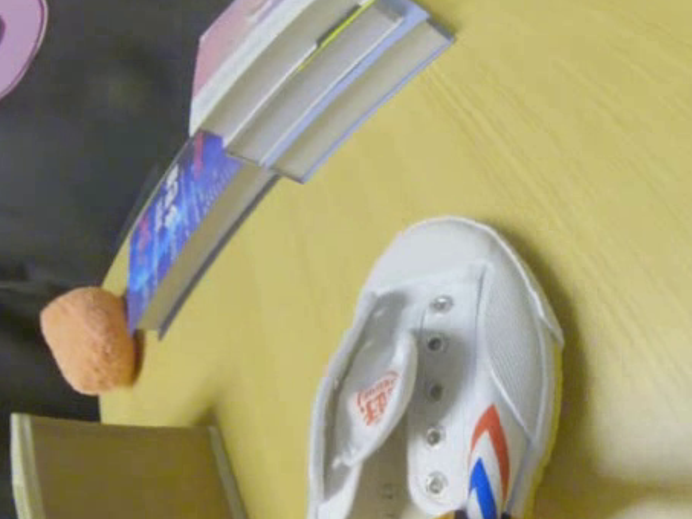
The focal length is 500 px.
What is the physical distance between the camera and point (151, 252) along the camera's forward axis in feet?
1.75

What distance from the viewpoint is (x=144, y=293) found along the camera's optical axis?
1.705 ft

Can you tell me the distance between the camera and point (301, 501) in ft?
0.97

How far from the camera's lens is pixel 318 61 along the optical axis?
32.9cm

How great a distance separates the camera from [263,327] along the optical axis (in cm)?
37.3

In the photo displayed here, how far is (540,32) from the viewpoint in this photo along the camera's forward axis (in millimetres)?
255

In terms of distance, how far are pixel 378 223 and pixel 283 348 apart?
0.399 feet

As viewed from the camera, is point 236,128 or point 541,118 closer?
point 541,118

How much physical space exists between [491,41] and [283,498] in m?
0.37

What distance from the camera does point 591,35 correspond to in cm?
22.6

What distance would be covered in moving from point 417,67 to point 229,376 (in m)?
0.30

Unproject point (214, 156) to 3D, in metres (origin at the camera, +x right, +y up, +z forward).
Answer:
(-0.132, 0.116, 0.471)

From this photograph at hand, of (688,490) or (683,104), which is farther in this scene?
(683,104)

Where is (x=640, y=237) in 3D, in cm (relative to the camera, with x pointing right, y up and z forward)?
(11.7, 1.4, 17.8)

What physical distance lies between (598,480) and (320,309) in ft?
0.69

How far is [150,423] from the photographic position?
1.770ft

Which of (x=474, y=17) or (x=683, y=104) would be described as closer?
(x=683, y=104)
